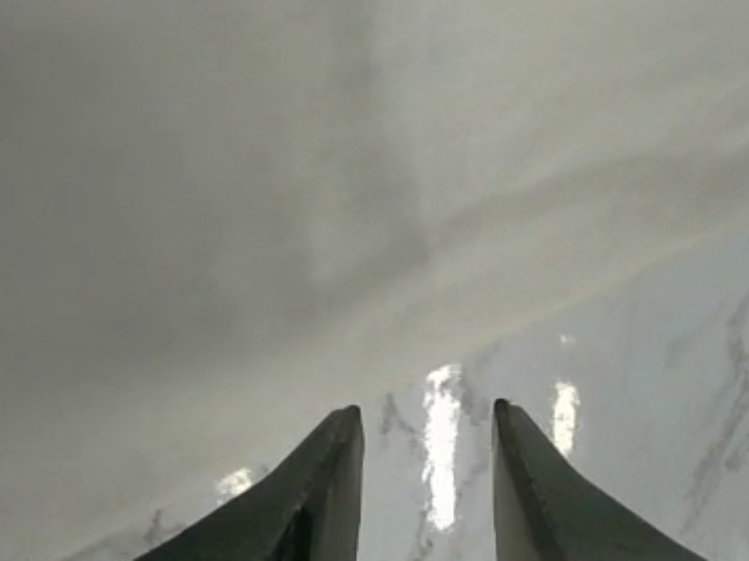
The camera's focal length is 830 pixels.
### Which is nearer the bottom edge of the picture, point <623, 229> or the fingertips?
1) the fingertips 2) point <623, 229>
1)

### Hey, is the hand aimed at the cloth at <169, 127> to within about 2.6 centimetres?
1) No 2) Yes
1)

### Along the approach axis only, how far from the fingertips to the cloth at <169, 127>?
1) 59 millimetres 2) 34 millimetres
2)

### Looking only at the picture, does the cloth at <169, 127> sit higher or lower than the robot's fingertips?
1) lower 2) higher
2)

